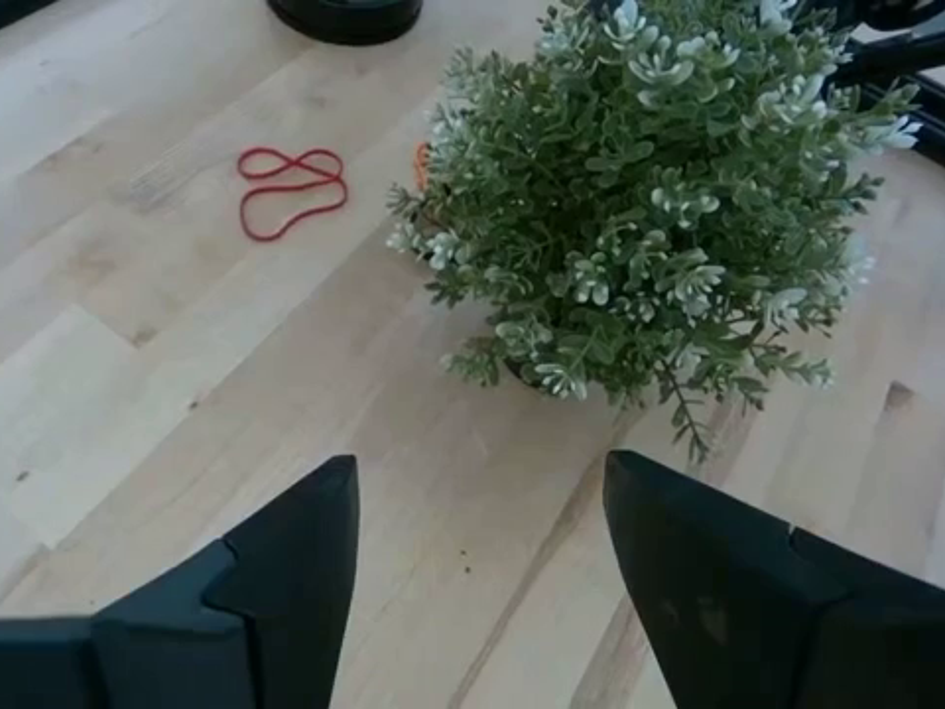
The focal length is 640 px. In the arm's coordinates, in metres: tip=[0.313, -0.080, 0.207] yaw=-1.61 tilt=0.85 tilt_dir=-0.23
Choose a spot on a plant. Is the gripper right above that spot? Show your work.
Plant: at (650, 188)
Spot straight below the gripper: (345, 610)
Error right in the picture ~ 0.074 m
Error up in the picture ~ 0.112 m
Picture right, in the arm's axes = (cos(yaw), sin(yaw)) = (cos(-1.61), sin(-1.61)) = (-0.039, -0.999)
Picture up, in the arm's axes = (-sin(yaw), cos(yaw)) = (0.999, -0.039)
Move = error right * picture right + error up * picture up = 0.074 * (-0.039, -0.999) + 0.112 * (0.999, -0.039) = (0.109, -0.078) m
New position = tip + move = (0.313, -0.080) + (0.109, -0.078) = (0.422, -0.158) m
Distance to move = sqrt(0.109**2 + (-0.078)**2) = 0.134 m
Lined up (within 0.02 m)? 0.134 >= 0.02, so no
